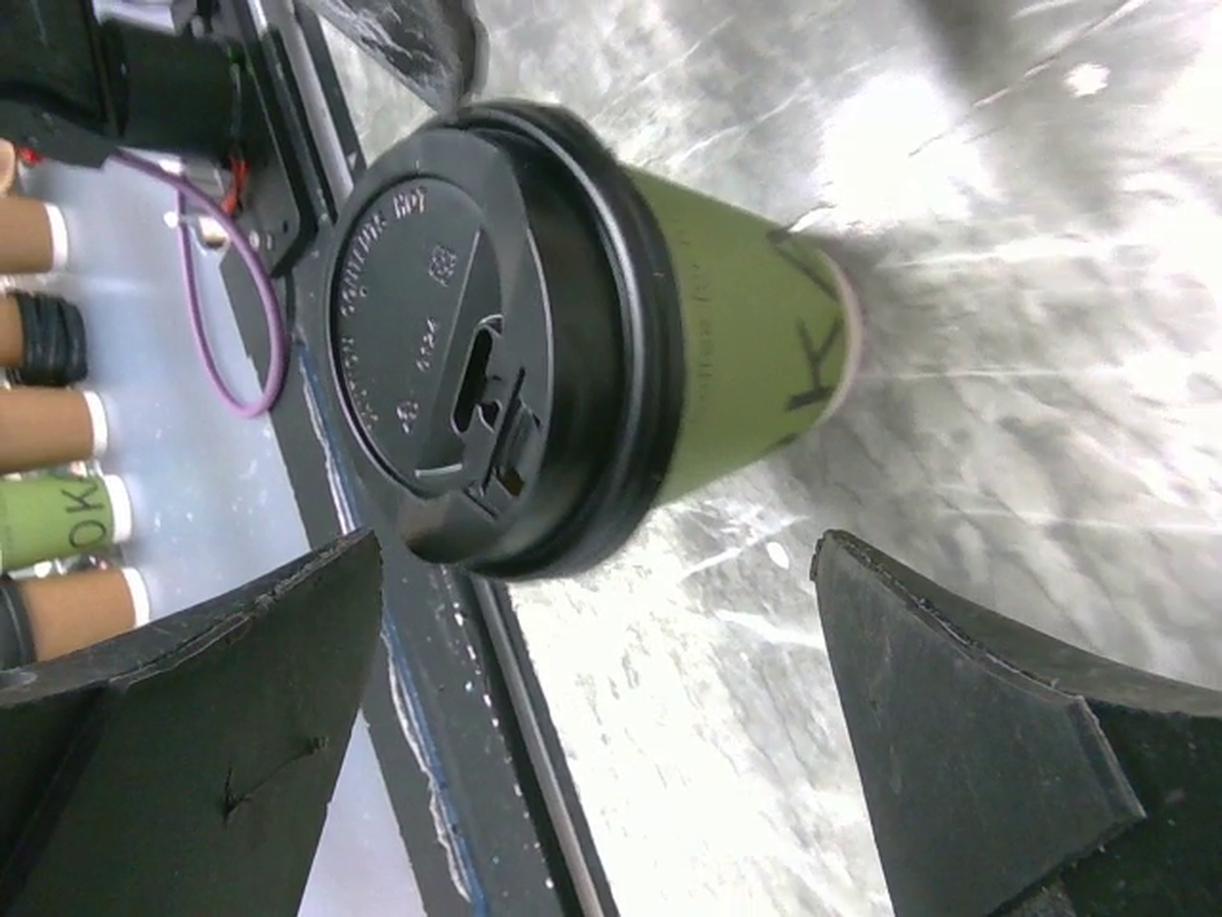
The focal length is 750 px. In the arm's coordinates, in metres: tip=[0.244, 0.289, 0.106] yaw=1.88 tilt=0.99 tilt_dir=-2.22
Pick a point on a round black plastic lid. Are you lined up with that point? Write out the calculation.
Round black plastic lid: at (443, 365)
Spot straight below the gripper: (598, 547)
Offset right in the picture ≈ -0.014 m
Offset up in the picture ≈ 0.036 m
Picture right, in the arm's axes = (cos(yaw), sin(yaw)) = (cos(1.88), sin(1.88)) = (-0.304, 0.953)
Picture up, in the arm's axes = (-sin(yaw), cos(yaw)) = (-0.953, -0.304)
Move = offset right × picture right + offset up × picture up = -0.014 × (-0.304, 0.953) + 0.036 × (-0.953, -0.304) = (-0.030, -0.024) m
New position = tip + move = (0.244, 0.289) + (-0.030, -0.024) = (0.214, 0.265) m
Length of the move = √((-0.030)² + (-0.024)²) = 0.038 m
Lined up (within 0.02 m)? 0.038 ≥ 0.02, so no
